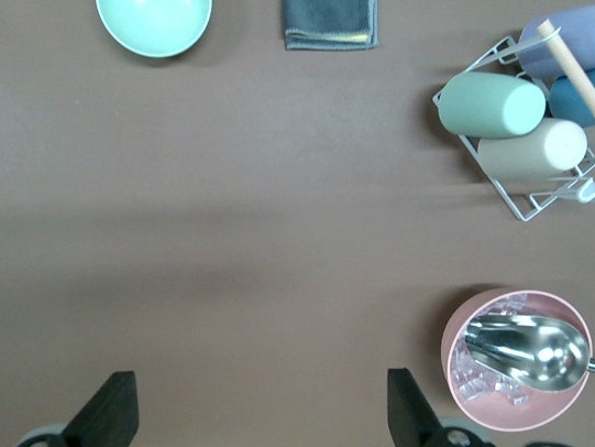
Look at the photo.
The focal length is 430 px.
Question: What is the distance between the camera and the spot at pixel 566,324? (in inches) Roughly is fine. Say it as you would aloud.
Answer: twenty-two inches

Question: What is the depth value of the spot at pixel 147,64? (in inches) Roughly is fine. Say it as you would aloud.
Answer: twenty-two inches

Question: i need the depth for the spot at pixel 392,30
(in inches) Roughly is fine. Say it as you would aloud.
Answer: twenty-three inches

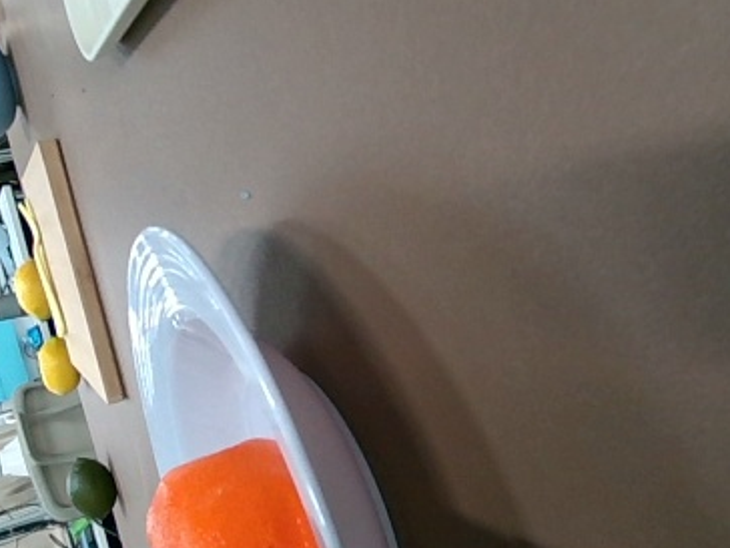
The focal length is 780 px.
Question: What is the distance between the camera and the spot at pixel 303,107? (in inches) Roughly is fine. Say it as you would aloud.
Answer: eight inches

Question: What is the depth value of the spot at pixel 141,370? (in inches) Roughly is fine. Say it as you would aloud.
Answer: thirteen inches

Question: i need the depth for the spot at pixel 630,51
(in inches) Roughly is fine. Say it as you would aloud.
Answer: four inches

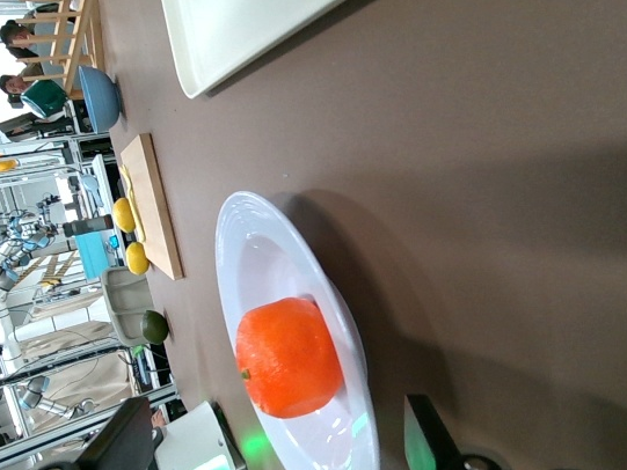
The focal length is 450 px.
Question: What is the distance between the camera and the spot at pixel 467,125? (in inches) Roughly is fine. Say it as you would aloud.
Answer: six inches

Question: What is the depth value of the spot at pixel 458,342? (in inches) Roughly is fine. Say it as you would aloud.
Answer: eight inches

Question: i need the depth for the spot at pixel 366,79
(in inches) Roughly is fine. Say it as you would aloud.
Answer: eight inches

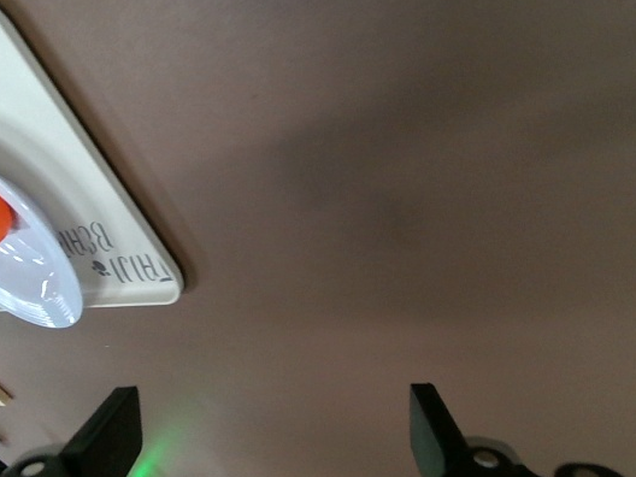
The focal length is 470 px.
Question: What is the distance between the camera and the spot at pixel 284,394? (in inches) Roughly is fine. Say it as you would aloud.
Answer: eighteen inches

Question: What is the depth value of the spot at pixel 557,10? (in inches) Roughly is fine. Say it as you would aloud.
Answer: seven inches

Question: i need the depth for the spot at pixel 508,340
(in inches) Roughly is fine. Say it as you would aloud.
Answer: twelve inches

